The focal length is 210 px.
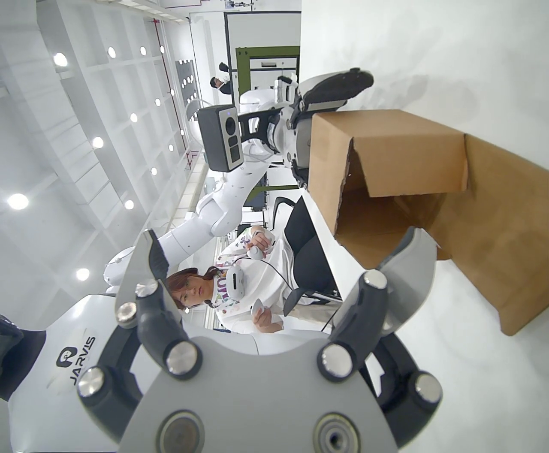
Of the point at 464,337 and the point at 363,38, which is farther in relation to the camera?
the point at 363,38

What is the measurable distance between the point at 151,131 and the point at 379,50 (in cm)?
646.7

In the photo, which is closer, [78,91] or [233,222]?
[233,222]

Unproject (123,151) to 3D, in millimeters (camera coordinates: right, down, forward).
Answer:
(-3380, -1392, 4480)

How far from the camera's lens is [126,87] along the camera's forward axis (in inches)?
179.15

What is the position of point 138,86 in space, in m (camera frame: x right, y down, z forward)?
(-3.352, -3.168, 4.885)

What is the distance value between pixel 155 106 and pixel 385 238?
6.943 metres

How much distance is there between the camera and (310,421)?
1.79 inches

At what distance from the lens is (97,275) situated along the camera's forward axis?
3882 millimetres

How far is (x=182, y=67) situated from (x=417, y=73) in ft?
24.054

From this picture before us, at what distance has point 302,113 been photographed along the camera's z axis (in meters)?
0.203

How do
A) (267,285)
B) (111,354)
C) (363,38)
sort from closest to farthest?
(111,354), (363,38), (267,285)

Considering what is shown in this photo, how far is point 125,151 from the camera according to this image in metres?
4.564

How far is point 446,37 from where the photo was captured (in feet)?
0.415

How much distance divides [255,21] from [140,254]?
1.647m

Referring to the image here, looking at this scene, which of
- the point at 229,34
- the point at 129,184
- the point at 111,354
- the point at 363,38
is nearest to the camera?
the point at 111,354

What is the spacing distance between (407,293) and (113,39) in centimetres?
661.8

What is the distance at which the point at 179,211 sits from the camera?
6.004m

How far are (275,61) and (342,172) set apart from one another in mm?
1499

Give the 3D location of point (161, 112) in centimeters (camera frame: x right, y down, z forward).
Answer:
(-317.2, -289.3, 573.2)

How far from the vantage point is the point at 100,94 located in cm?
393.1

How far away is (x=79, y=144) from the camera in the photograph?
12.249ft

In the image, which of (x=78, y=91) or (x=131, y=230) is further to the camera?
(x=131, y=230)
